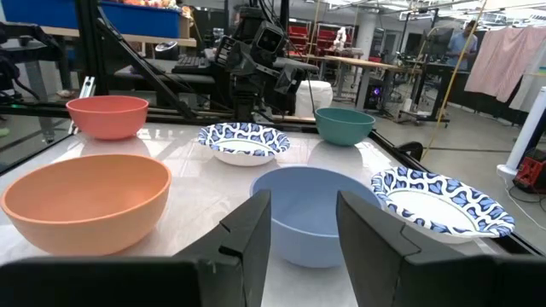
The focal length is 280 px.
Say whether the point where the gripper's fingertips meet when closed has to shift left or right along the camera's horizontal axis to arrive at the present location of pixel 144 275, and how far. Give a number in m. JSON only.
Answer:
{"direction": "left", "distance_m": 0.027}

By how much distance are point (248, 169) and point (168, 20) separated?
1.49 metres

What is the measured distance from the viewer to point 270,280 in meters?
0.29

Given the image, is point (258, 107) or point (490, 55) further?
point (490, 55)

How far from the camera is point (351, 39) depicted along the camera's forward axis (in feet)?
14.89

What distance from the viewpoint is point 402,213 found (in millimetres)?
361

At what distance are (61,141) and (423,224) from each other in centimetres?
68.9

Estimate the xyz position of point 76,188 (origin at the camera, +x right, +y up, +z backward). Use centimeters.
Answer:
(-24.0, -4.0, -33.0)

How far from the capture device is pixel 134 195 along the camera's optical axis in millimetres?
353

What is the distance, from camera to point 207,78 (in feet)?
3.68

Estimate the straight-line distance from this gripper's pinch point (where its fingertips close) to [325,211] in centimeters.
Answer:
26.4

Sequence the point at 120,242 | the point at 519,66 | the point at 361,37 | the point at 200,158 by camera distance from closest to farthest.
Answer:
the point at 120,242 < the point at 200,158 < the point at 519,66 < the point at 361,37

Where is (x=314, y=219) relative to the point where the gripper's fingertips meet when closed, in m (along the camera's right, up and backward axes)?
(0.040, -0.065, -0.250)

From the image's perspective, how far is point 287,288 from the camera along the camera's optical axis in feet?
0.91

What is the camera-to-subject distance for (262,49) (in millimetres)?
560

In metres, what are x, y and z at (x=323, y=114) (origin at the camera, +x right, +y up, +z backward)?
(0.140, 0.117, -0.799)

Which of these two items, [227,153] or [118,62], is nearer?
[227,153]

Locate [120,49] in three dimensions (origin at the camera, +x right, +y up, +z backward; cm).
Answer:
(-38.4, 26.2, -68.0)

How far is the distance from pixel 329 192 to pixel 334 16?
4.69m

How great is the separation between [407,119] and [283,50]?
13.564 ft

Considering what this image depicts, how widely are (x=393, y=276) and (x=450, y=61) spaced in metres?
4.71

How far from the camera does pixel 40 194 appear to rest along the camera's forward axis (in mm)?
297

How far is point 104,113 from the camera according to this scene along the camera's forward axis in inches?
21.14

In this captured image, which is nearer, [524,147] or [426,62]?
[524,147]

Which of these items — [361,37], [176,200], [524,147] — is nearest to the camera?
[176,200]

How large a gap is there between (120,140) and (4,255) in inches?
13.98

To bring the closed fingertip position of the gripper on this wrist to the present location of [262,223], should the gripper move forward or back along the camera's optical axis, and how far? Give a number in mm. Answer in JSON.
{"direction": "back", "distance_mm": 28}
